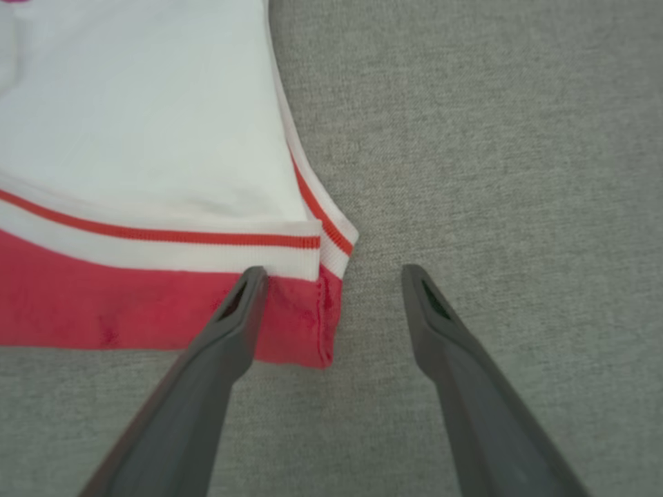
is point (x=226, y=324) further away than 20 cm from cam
No

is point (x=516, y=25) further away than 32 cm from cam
No

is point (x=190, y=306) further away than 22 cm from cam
No

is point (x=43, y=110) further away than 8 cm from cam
Yes

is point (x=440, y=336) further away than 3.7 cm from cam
Yes

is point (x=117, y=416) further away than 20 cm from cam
No

